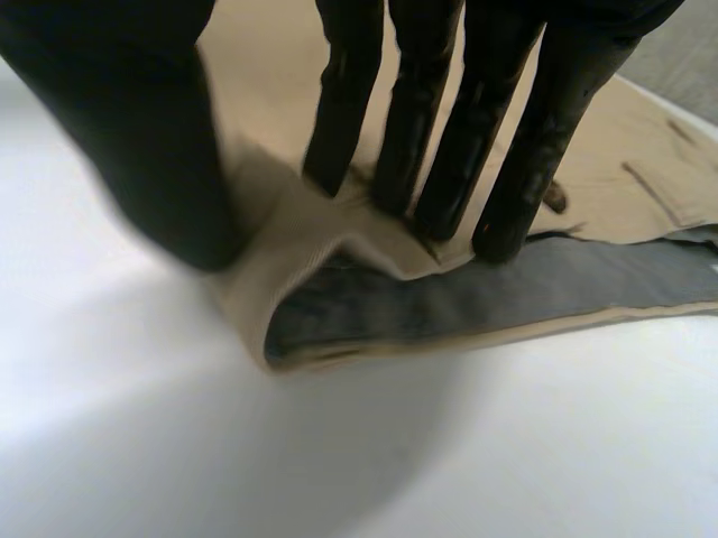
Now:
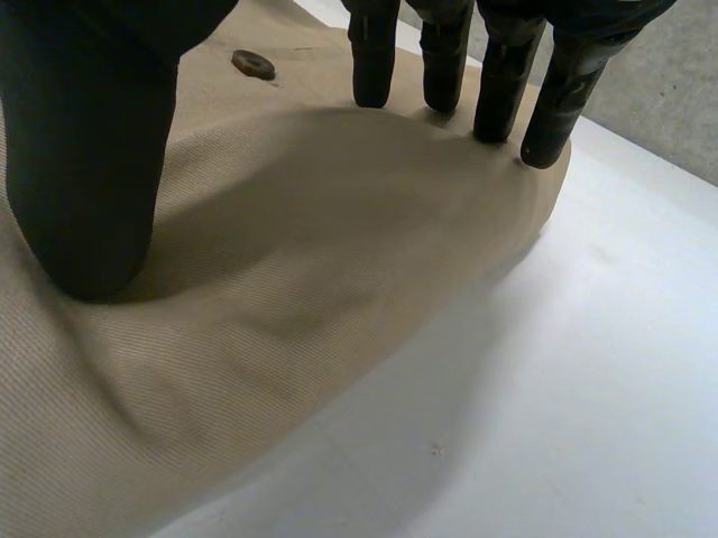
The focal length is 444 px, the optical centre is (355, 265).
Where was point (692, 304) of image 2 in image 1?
out of view
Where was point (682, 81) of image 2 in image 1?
out of view
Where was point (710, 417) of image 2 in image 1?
out of view
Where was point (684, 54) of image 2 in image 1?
out of view
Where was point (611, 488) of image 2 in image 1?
out of view
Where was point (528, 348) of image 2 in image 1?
out of view
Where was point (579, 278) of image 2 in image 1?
out of view
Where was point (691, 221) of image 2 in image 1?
out of view
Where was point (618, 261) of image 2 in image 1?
out of view
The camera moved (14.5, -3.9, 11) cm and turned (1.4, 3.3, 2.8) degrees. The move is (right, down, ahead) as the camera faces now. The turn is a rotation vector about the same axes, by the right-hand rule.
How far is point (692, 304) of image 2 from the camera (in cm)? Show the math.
Same point in image 1: out of view, so can't triangulate
Depth by eye ≈ 22.5 cm
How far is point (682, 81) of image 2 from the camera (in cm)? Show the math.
Same point in image 1: out of view, so can't triangulate
Depth by eye ≈ 46.6 cm
